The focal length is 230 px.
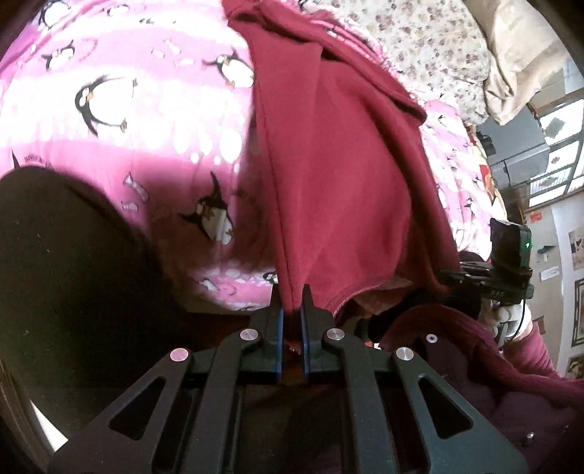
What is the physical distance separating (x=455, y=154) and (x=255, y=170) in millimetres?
639

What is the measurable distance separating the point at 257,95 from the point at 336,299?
0.155m

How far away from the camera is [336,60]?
226 mm

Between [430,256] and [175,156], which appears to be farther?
[430,256]

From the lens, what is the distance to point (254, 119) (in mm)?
153

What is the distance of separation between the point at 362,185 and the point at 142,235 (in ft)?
0.611

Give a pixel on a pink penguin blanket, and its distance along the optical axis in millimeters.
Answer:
[120, 120], 100 millimeters

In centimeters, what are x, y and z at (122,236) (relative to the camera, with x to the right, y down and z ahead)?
(-11.5, -0.1, 12.4)

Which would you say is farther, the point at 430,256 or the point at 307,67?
the point at 430,256

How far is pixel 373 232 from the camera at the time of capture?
7.95 inches

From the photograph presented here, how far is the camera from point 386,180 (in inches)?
8.51

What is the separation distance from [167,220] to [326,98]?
0.173 meters

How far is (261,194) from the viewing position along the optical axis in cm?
16.3

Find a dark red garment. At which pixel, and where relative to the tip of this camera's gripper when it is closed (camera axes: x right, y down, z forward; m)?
(329, 175), offset (0.030, -0.082, 0.032)

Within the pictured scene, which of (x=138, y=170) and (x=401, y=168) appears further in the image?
(x=401, y=168)

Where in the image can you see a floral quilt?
(431, 47)

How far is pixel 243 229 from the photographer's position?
17.0 centimetres

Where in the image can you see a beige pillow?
(518, 62)

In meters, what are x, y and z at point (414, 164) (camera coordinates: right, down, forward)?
(0.152, -0.090, 0.232)

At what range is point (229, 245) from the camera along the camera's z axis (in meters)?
0.172

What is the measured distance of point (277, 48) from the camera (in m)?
0.158
